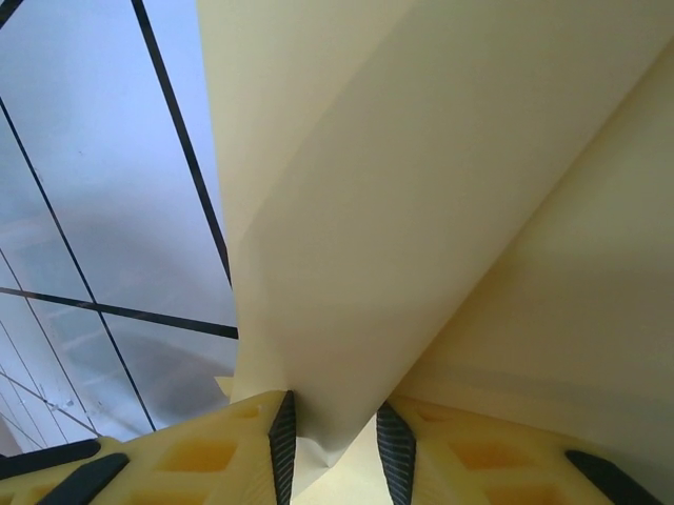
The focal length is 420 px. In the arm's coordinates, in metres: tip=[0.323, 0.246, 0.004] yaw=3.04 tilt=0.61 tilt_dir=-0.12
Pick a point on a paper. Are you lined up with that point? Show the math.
Paper: pixel (421, 211)
Spot straight below the gripper: (345, 410)
Gap right in the image ≈ 0.015 m
Gap up in the image ≈ 0.051 m
Image right, in the arm's axes = (cos(yaw), sin(yaw)) = (cos(3.04), sin(3.04)) = (-0.995, 0.101)
Image up, in the arm's axes = (-sin(yaw), cos(yaw)) = (-0.101, -0.995)
Move = gap right × image right + gap up × image up = 0.015 × (-0.995, 0.101) + 0.051 × (-0.101, -0.995) = (-0.020, -0.049) m
New position = tip + move = (0.323, 0.246) + (-0.020, -0.049) = (0.303, 0.197) m
Length of the move = √((-0.020)² + (-0.049)²) = 0.053 m
Lined up (within 0.02 m)? 0.053 ≥ 0.02, so no
